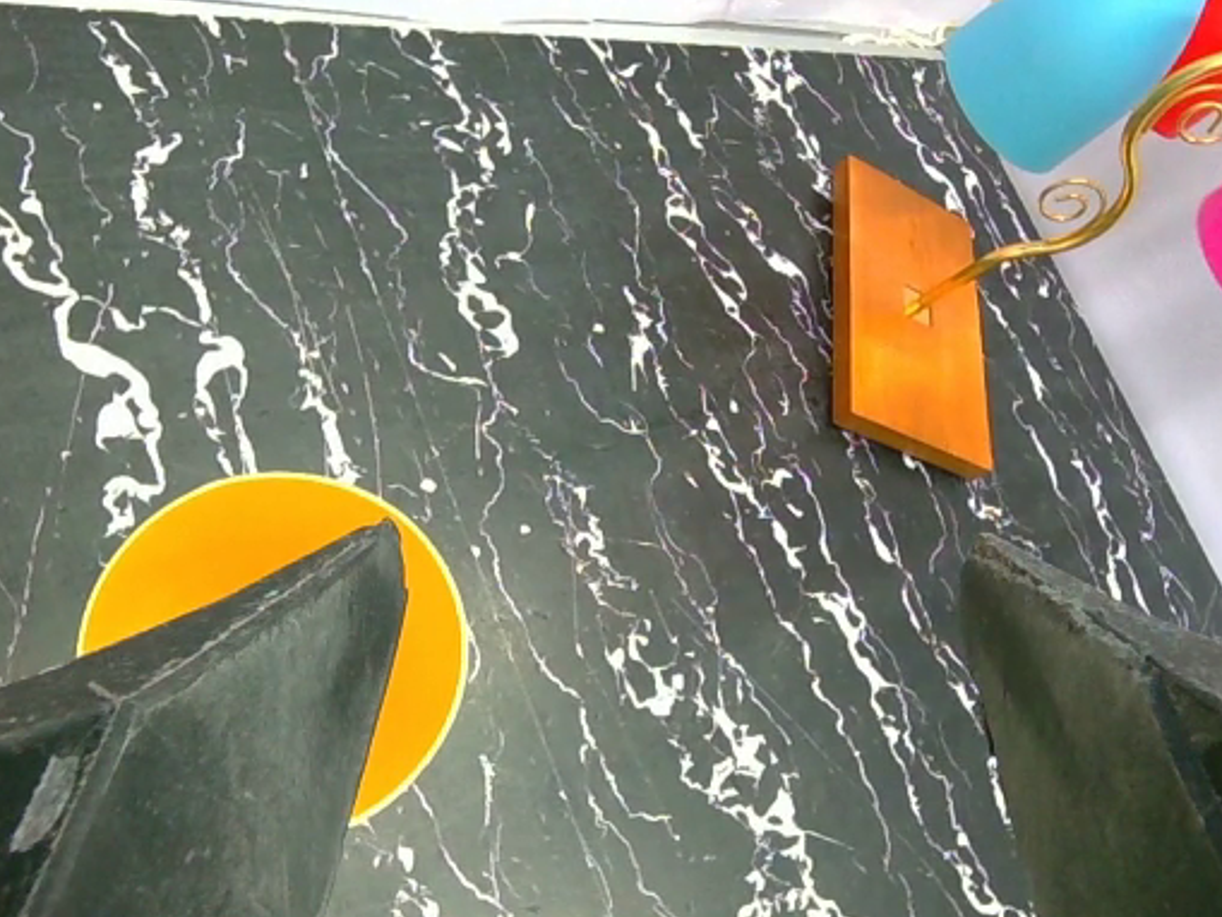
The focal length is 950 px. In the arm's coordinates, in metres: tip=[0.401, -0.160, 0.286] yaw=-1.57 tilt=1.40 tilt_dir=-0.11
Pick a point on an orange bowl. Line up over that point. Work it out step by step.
Orange bowl: pixel (217, 538)
Spot straight below the gripper: (441, 687)
Offset right in the image ≈ -0.056 m
Offset up in the image ≈ 0.033 m
Image right, in the arm's axes = (cos(yaw), sin(yaw)) = (cos(-1.57), sin(-1.57)) = (0.001, -1.000)
Image up, in the arm's axes = (-sin(yaw), cos(yaw)) = (1.000, 0.001)
Move = offset right × image right + offset up × image up = -0.056 × (0.001, -1.000) + 0.033 × (1.000, 0.001) = (0.033, 0.056) m
New position = tip + move = (0.401, -0.160) + (0.033, 0.056) = (0.434, -0.104) m
Distance to move = √(0.033² + 0.056²) = 0.065 m
Lined up already (within 0.02 m)? 0.065 ≥ 0.02, so no
